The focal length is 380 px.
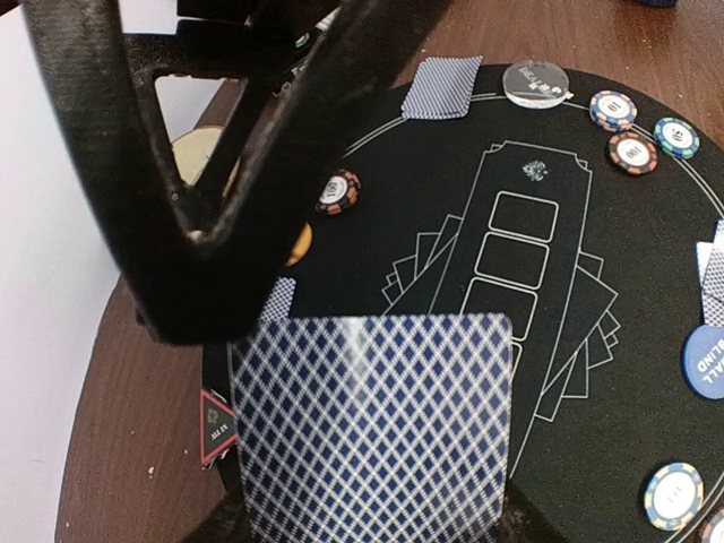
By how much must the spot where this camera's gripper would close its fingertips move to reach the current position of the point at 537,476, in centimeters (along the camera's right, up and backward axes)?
(9.6, -6.1, -9.7)

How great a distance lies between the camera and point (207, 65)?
11.1 centimetres

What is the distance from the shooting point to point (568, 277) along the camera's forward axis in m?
0.227

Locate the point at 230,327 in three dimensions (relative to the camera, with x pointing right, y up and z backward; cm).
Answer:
(-2.0, -0.6, -5.1)

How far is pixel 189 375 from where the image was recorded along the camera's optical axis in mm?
308

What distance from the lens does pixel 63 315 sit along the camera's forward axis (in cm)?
34.8

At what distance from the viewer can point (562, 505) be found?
17.8cm

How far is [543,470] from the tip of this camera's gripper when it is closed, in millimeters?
150

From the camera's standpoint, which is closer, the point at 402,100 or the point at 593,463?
the point at 593,463

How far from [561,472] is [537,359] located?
7.2 cm

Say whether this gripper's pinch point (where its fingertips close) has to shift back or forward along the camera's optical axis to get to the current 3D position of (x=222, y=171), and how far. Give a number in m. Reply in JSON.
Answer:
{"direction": "forward", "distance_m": 0.033}

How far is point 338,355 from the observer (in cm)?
7.0

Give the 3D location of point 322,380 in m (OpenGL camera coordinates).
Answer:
(-0.009, -0.018, -0.069)

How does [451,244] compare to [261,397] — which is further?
[451,244]

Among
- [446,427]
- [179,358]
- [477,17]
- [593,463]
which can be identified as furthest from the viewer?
[477,17]

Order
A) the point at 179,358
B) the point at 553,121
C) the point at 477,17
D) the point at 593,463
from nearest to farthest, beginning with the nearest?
the point at 593,463 < the point at 553,121 < the point at 179,358 < the point at 477,17

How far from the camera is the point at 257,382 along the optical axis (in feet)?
0.226

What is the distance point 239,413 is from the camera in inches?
2.70

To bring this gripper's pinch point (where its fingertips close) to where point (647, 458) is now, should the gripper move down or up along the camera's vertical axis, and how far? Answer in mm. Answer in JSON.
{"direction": "down", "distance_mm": 51}

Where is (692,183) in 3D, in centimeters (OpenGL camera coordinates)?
(24.3, 7.5, -21.2)

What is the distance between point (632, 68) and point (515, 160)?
17.7 cm

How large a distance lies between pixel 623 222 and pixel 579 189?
4.1 cm

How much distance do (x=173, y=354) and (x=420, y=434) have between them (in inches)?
12.81

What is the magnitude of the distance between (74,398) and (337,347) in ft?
1.581

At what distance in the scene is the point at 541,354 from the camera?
217 millimetres

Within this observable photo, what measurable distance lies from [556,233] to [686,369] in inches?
5.00
